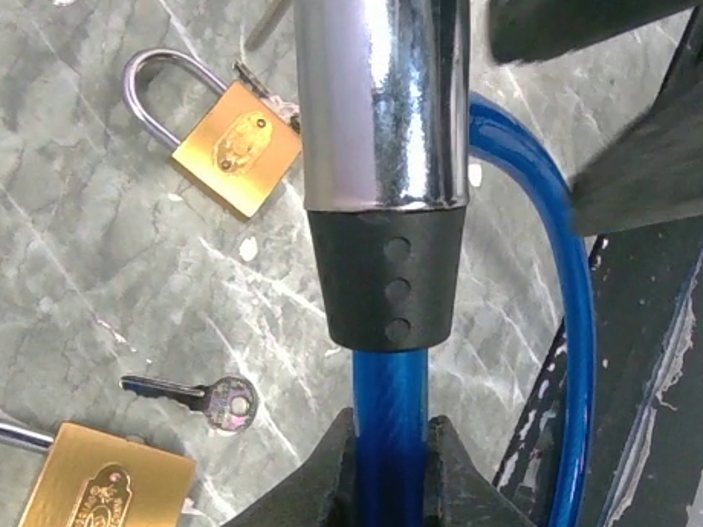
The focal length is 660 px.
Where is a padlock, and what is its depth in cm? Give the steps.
Position in the image: (236, 155)
Endpoints: (130, 60), (276, 182)
Apparent span = √((276 − 130)² + (182 − 60)²) = 190 px
Actual span ≈ 5.9 cm
Depth = focal length × actual span / apparent span = 660 × 5.9 / 190 = 20.5 cm
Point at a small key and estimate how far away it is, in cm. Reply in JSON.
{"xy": [223, 399], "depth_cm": 21.9}
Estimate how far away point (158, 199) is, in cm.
21.3
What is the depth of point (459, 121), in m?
0.092
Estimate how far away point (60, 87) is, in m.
0.200
